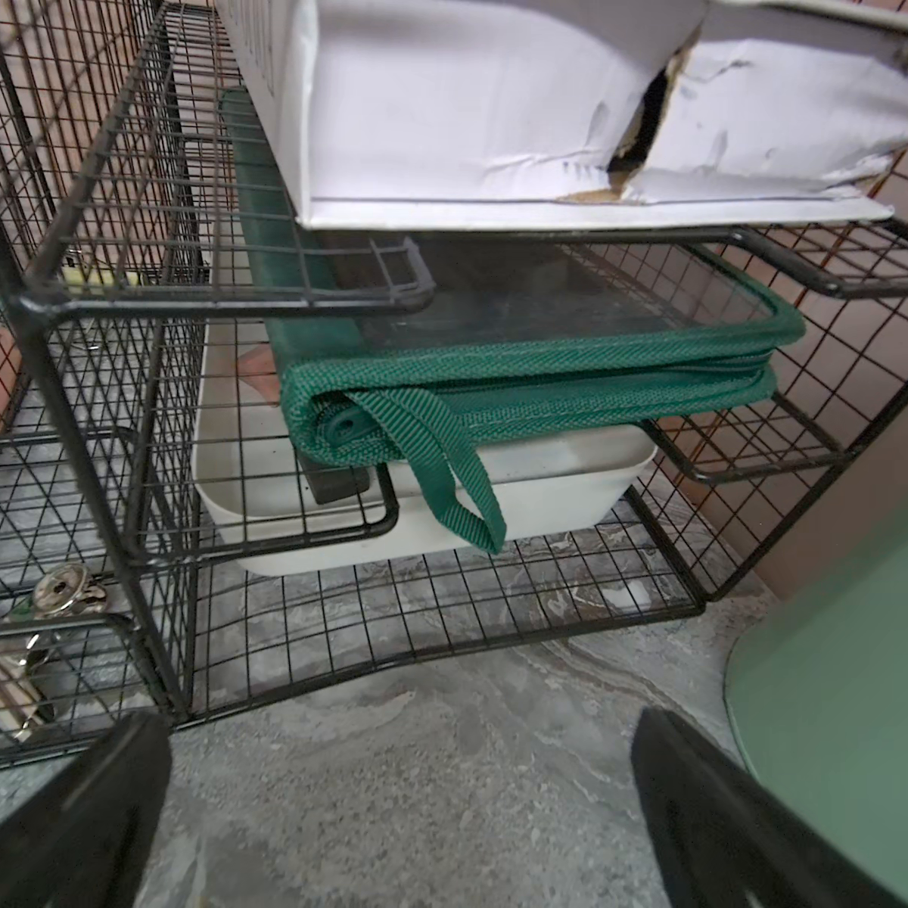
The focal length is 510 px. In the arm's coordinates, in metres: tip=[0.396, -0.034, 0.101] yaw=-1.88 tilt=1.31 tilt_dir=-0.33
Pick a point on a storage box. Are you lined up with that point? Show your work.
Storage box: pixel (446, 115)
Where the gripper would land if lowered vertically: (392, 867)
Error right in the picture ≈ -0.001 m
Error up in the picture ≈ 0.078 m
Picture right, in the arm's axes = (cos(yaw), sin(yaw)) = (cos(-1.88), sin(-1.88)) = (-0.304, -0.953)
Picture up, in the arm's axes = (-sin(yaw), cos(yaw)) = (0.953, -0.304)
Move = error right × picture right + error up × picture up = -0.001 × (-0.304, -0.953) + 0.078 × (0.953, -0.304) = (0.075, -0.023) m
New position = tip + move = (0.396, -0.034) + (0.075, -0.023) = (0.471, -0.057) m
Distance to move = √(0.075² + (-0.023)²) = 0.078 m
Lined up (within 0.02 m)? 0.078 ≥ 0.02, so no
